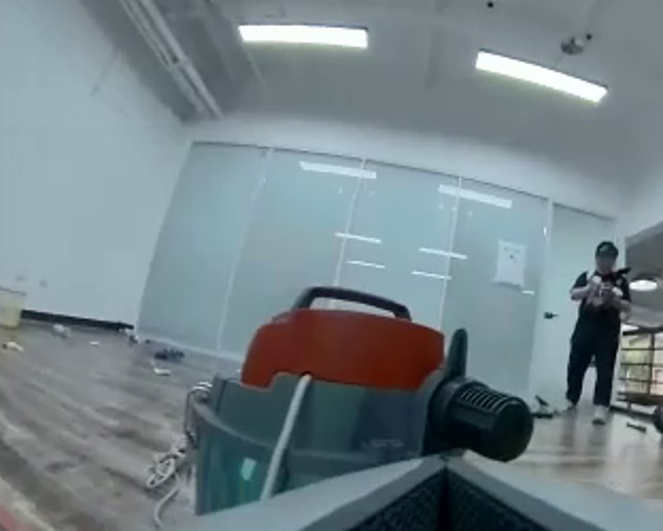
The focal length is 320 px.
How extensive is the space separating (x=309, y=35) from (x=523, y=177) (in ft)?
9.15

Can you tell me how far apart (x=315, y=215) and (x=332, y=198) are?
0.27 meters

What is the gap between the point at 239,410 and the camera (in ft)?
0.87

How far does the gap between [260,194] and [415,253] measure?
6.293 ft

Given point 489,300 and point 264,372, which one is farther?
point 489,300

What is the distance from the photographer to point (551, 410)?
7.631 ft

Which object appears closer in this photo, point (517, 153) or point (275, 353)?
point (275, 353)

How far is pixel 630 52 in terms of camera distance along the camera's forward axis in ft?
6.95

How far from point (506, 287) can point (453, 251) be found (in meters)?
0.72

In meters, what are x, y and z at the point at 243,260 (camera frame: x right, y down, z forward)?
(-0.976, -0.063, 3.705)

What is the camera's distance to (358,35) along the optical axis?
2.61 meters

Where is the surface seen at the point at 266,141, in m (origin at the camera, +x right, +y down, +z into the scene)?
(-0.840, -1.520, 4.040)

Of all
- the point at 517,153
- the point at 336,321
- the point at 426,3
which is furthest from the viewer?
the point at 517,153

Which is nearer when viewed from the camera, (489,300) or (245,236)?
(489,300)

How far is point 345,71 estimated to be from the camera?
12.930 ft

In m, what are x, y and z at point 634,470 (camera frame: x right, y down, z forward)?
(1.273, 0.932, 0.819)

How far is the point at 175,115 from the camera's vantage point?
160.93 inches

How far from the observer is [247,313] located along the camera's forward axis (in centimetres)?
355.6

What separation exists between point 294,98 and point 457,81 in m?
2.08

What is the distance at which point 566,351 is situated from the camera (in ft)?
9.17

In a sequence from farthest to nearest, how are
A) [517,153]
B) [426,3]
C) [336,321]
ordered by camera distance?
[517,153]
[426,3]
[336,321]

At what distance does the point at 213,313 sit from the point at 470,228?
298.8 centimetres

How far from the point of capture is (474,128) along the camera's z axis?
357.5 cm
